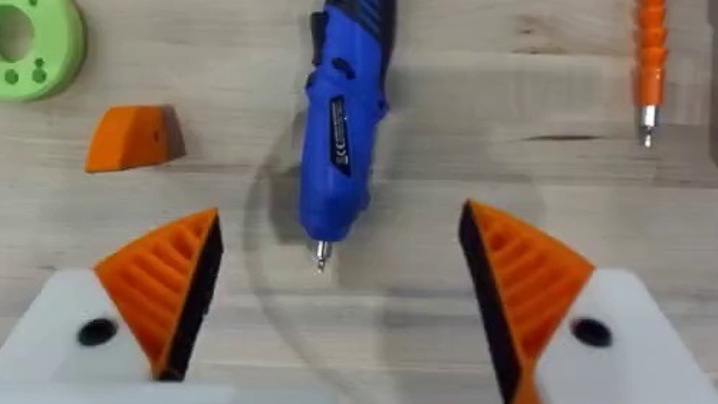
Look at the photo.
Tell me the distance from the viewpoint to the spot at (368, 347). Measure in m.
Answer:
Roughly 0.399 m
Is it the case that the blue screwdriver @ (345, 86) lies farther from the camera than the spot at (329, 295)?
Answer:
No
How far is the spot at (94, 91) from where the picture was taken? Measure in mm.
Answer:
Roughly 365 mm
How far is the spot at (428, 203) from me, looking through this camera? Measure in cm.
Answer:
Roughly 38.7 cm
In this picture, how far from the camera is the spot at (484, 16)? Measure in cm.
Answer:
Roughly 37.1 cm
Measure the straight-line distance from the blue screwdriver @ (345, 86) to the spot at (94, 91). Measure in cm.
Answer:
Roughly 18.4 cm
